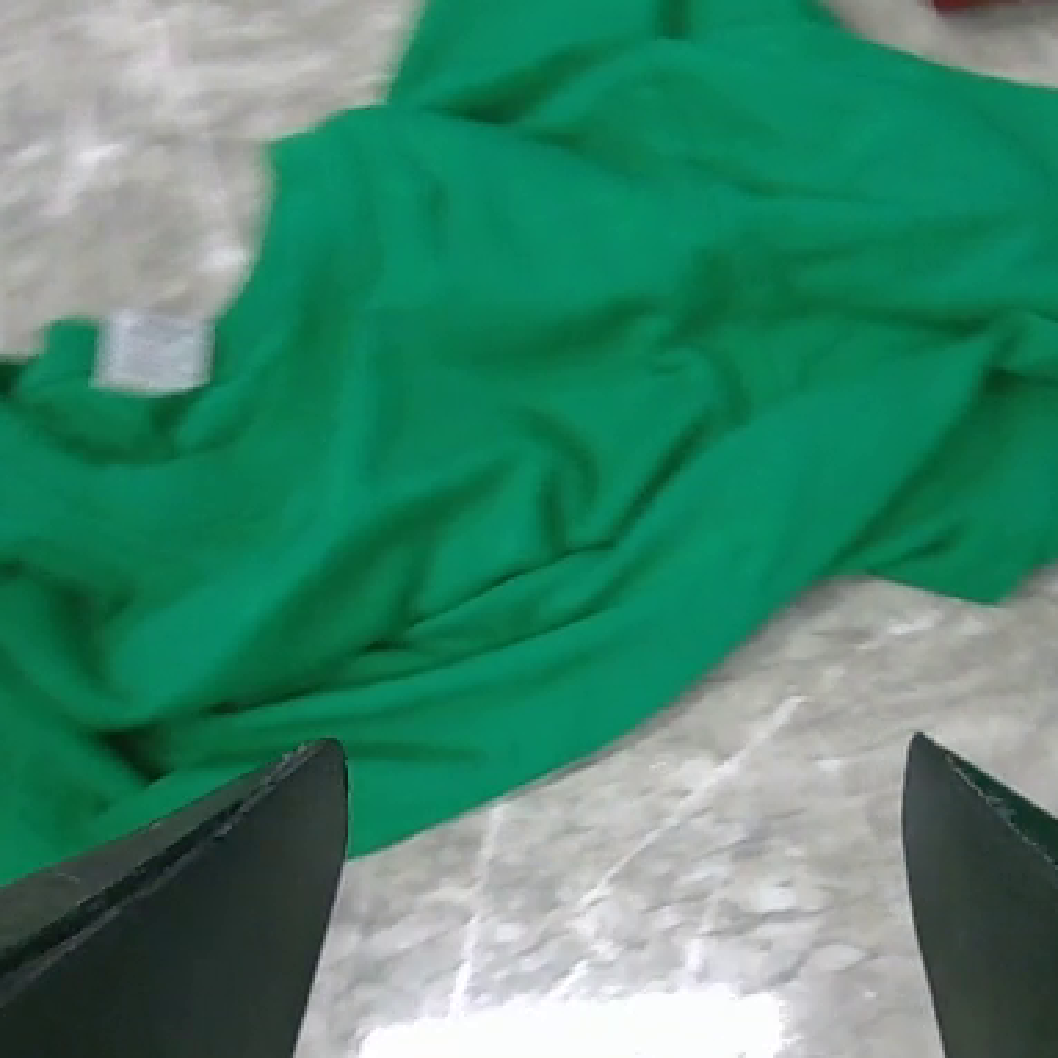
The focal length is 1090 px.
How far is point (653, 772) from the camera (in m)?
0.33
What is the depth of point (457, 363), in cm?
31.9
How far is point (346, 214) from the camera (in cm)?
33.3
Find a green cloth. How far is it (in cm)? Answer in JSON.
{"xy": [694, 308], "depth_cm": 30.2}
